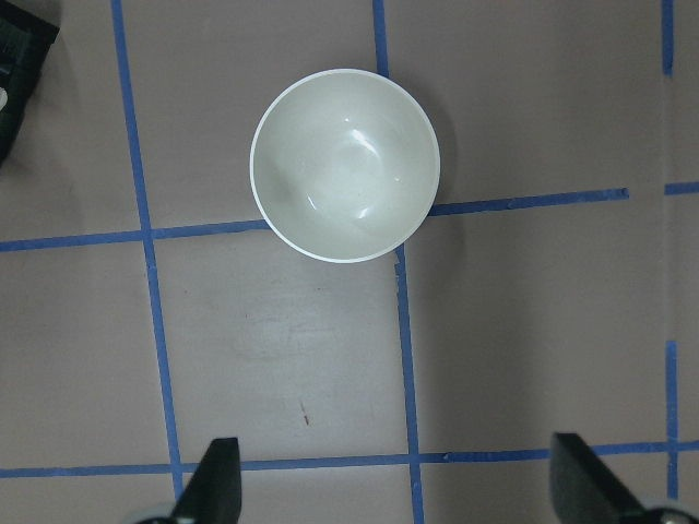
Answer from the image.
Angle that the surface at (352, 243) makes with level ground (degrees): 71
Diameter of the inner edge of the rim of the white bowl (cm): 14
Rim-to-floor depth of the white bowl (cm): 7
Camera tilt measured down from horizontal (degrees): 82
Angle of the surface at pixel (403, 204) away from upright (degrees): 25
